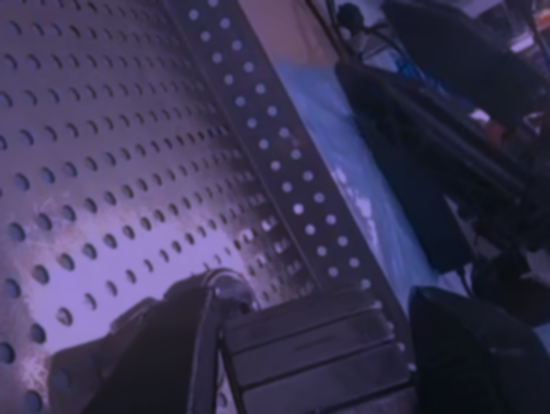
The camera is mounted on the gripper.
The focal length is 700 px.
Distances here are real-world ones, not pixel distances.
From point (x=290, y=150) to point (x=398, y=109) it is 6 inches.
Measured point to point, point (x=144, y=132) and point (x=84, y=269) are 4 inches apart.
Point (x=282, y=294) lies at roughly 14 inches from the camera.
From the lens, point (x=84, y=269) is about 9 inches away.
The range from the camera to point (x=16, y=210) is 8 inches.
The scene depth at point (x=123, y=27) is 13 inches.
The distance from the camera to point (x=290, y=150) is 16 inches.
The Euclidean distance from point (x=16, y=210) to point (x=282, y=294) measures 7 inches.
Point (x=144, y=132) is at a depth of 12 inches.
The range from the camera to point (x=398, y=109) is 10 inches.
